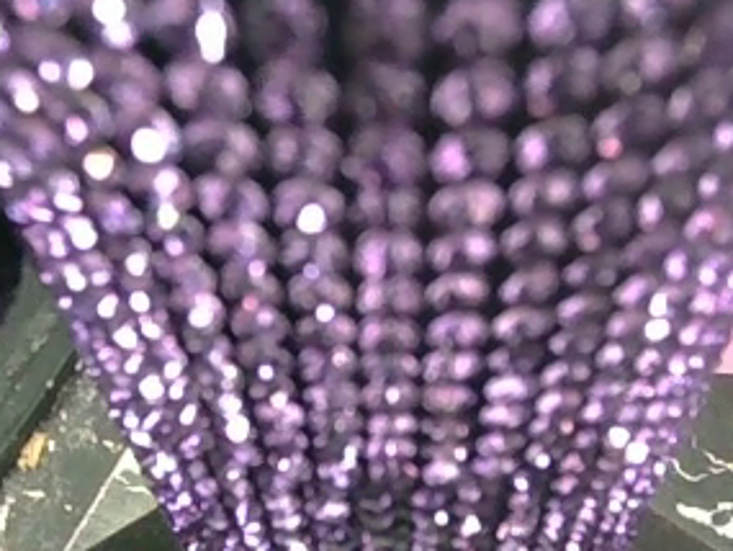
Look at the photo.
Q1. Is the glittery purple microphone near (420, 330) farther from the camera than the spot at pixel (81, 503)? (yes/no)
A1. no

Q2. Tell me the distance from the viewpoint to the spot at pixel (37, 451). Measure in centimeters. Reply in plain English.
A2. In this image, the depth of the spot at pixel (37, 451) is roughly 35.0 cm.

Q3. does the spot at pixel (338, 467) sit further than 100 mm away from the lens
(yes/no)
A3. no

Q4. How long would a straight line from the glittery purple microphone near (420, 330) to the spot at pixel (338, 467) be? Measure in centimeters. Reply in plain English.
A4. Taking depth into account, the glittery purple microphone near (420, 330) and the spot at pixel (338, 467) are 1.4 cm apart.

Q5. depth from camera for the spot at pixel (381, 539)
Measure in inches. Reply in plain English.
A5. Along the camera's viewing axis, the spot at pixel (381, 539) is 2.9 in out.

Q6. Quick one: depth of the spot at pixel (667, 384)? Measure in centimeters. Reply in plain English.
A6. The spot at pixel (667, 384) sits 6.8 cm from the camera.

